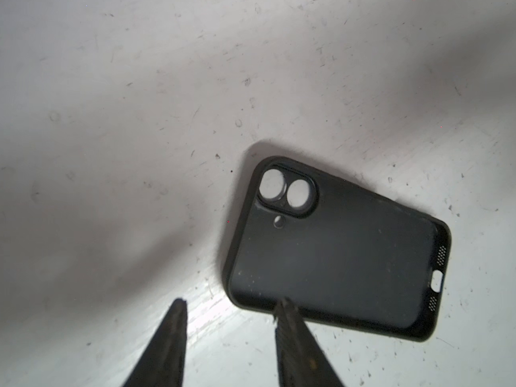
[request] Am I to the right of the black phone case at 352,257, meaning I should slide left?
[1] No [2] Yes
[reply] 1
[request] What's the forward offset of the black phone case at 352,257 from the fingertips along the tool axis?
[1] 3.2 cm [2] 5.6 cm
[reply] 2
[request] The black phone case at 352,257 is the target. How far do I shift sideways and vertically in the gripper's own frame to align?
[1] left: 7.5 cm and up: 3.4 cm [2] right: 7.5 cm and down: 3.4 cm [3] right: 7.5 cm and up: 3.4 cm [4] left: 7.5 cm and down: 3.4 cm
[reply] 2
